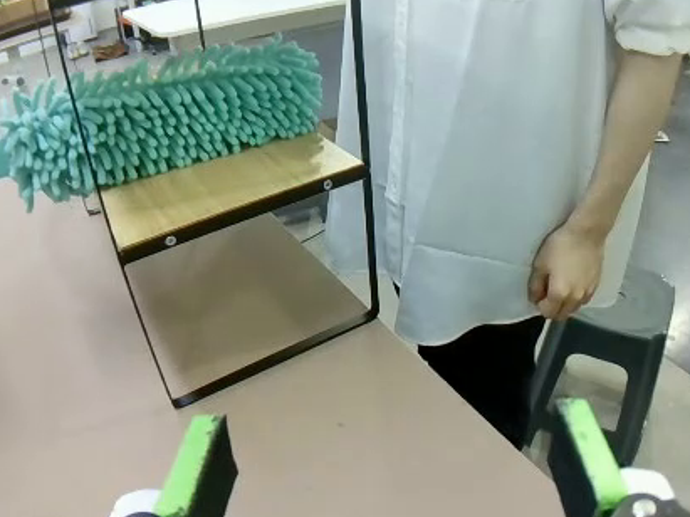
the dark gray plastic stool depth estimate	1149 millimeters
